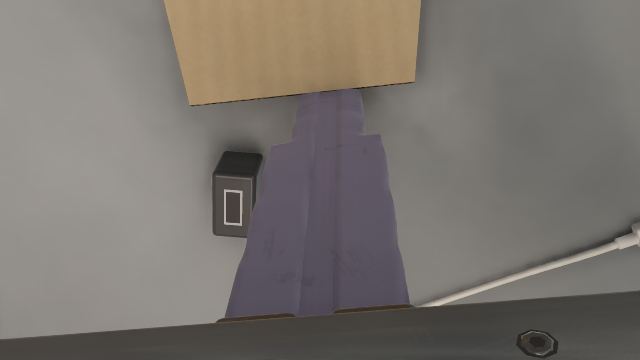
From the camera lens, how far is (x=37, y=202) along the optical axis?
0.253 metres

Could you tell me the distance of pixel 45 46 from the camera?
22.5 cm

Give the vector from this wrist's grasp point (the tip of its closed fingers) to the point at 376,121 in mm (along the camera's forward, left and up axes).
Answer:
(25, -18, 2)

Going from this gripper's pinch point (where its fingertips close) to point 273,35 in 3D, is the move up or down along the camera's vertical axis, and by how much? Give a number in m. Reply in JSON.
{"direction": "up", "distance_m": 0.028}

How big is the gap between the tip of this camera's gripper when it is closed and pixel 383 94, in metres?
0.031

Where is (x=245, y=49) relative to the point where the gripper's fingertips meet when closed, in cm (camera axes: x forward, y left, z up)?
(-0.6, 3.0, 2.3)

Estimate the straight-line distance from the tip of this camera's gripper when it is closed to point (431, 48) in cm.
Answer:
4.8

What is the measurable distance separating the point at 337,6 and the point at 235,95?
0.151 feet

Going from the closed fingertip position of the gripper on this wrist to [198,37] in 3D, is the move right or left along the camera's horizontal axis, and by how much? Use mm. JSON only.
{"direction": "left", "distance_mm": 47}

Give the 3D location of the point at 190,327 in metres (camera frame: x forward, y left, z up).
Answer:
(0.081, 0.018, -0.020)

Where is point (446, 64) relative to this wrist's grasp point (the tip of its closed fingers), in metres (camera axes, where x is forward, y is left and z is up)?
(0.015, -0.044, 0.023)

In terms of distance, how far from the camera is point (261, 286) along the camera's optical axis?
0.105 metres

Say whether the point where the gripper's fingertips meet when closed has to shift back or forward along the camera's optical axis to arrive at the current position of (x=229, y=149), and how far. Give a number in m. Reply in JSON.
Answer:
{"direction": "forward", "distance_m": 0.032}

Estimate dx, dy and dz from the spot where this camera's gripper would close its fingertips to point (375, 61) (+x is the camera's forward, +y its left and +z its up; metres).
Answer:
(-0.011, -0.014, 0.018)

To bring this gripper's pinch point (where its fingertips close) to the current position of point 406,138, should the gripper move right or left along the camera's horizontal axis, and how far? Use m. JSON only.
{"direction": "right", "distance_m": 0.030}

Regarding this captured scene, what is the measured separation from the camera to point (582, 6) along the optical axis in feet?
0.694

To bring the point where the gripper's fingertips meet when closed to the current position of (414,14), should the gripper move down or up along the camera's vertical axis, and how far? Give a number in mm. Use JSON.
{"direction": "up", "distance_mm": 34}

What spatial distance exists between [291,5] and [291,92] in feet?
0.099

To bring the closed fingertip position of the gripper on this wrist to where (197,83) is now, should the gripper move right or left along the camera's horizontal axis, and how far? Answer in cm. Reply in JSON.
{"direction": "left", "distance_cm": 4.7}

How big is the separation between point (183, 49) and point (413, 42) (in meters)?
0.079
